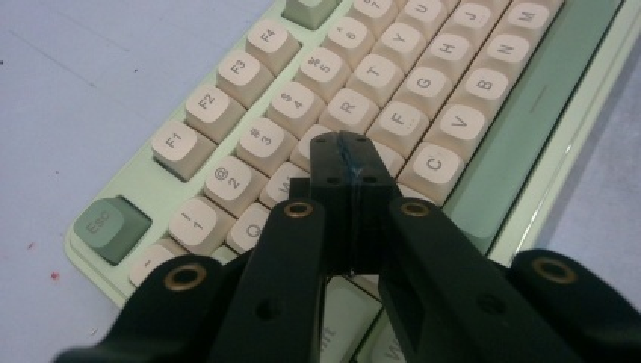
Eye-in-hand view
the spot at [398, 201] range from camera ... 8cm
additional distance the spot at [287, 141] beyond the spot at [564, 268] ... 6cm
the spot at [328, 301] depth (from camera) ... 10cm
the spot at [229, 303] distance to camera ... 6cm
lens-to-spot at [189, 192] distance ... 12cm
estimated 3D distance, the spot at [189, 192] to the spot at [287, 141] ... 4cm
